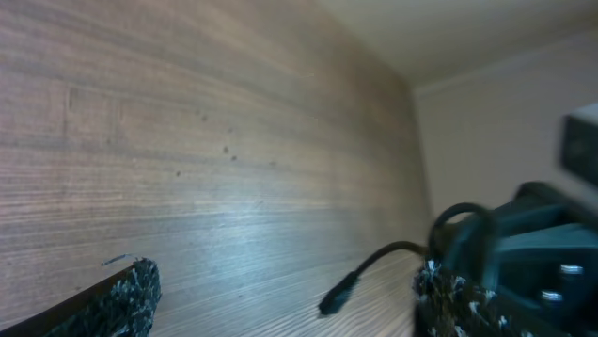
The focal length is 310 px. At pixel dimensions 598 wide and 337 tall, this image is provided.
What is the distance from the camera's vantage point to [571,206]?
0.19m

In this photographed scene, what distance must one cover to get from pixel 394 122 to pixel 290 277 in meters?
0.57

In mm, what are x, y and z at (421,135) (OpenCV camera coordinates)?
(400, -109, 990)

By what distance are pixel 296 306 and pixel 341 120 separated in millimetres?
338

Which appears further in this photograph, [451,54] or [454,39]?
[451,54]

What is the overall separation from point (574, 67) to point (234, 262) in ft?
3.19

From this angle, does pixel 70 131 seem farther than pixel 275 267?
No

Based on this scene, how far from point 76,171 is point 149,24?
0.16m

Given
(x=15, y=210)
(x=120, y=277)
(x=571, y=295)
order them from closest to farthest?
(x=120, y=277) < (x=571, y=295) < (x=15, y=210)

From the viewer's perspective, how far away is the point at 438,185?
94.6cm

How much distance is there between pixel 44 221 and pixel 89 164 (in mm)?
49

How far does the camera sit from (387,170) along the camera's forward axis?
28.24 inches

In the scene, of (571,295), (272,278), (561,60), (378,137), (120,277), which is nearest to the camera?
(120,277)

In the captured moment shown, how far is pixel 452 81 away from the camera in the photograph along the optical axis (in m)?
0.95

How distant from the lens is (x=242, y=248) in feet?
1.09

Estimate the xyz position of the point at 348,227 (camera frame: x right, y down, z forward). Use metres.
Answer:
(0.085, 0.101, 0.523)

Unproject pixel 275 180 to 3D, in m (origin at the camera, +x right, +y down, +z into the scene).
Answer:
(-0.030, 0.015, 0.398)

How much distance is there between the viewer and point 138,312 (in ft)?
0.28

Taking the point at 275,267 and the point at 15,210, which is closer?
the point at 15,210

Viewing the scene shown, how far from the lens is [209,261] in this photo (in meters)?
0.30

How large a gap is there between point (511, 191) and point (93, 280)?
0.96 metres

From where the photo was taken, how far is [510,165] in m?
0.84

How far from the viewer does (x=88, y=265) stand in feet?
0.72
